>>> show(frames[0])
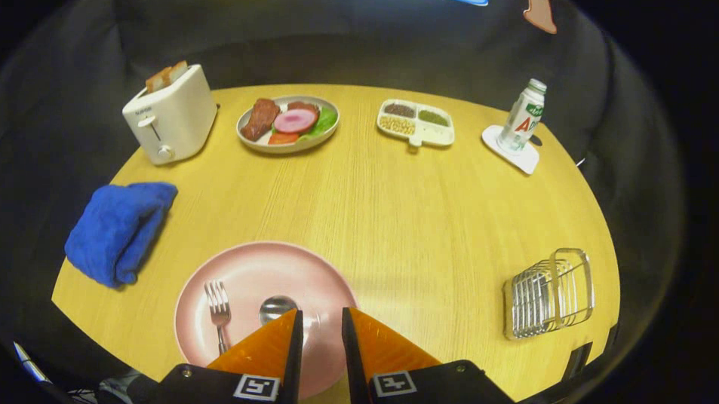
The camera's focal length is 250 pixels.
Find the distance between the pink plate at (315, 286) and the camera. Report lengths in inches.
8.7in
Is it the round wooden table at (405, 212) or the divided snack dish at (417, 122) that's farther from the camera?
The divided snack dish
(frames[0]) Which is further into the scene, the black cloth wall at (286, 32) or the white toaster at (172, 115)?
The black cloth wall
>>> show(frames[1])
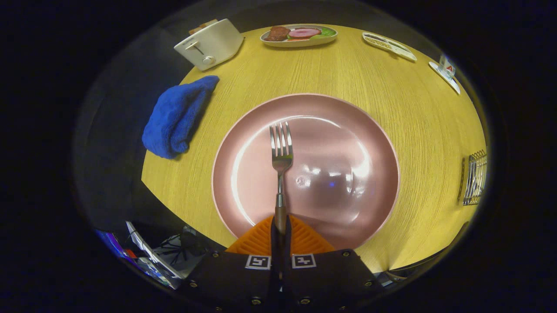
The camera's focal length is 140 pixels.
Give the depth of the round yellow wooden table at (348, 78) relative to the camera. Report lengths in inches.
6.2in
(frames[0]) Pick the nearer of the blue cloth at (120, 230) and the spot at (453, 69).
The blue cloth at (120, 230)
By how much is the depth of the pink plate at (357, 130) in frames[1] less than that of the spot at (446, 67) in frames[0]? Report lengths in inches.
17.6in
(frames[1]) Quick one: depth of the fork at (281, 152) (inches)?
5.5in
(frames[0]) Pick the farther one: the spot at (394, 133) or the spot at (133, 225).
The spot at (394, 133)
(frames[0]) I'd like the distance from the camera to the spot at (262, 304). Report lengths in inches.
7.9in
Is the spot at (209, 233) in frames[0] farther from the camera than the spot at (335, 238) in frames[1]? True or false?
True
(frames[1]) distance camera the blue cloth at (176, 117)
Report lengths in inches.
6.1in
